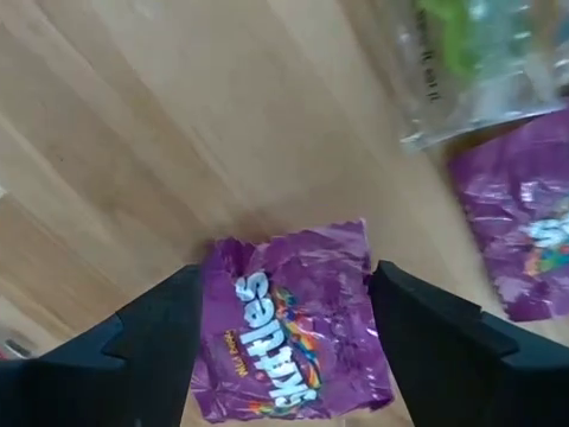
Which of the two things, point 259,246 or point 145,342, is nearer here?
point 145,342

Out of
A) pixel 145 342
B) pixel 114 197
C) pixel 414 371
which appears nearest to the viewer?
pixel 145 342

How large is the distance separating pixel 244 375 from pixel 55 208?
78 millimetres

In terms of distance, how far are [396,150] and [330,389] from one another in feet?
0.26

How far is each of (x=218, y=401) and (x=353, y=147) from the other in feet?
0.30

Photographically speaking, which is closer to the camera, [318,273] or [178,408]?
[178,408]

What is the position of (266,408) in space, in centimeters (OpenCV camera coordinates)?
(-0.6, 6.5, 12.7)

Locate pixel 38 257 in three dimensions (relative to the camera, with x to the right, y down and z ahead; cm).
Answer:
(-7.6, 1.4, 11.3)

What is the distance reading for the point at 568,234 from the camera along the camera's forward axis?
121 mm

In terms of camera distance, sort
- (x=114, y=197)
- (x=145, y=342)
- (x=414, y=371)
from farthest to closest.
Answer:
1. (x=114, y=197)
2. (x=414, y=371)
3. (x=145, y=342)

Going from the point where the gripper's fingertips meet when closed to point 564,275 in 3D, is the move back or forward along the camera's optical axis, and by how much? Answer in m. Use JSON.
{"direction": "forward", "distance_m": 0.018}

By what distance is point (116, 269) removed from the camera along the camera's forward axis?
118 millimetres

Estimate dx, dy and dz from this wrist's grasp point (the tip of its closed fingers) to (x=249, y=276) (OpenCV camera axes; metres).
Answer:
(-0.012, 0.000, 0.003)

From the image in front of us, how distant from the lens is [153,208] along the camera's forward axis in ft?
0.36

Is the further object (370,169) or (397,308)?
(370,169)

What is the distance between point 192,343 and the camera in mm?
90

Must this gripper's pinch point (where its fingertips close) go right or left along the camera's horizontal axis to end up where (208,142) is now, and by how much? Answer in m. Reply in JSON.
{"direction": "left", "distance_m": 0.022}

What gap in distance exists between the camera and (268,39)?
0.10 meters

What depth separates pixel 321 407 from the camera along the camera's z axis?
0.13 metres

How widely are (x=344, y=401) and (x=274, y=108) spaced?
0.10 metres

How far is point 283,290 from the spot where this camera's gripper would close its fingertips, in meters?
0.006

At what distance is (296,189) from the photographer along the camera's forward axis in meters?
0.11

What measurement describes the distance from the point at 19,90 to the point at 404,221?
0.371ft

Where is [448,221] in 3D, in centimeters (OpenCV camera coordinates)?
(5.0, 0.2, 12.2)

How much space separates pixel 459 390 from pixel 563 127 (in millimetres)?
78

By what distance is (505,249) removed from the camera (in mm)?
125

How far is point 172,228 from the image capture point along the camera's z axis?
114 mm
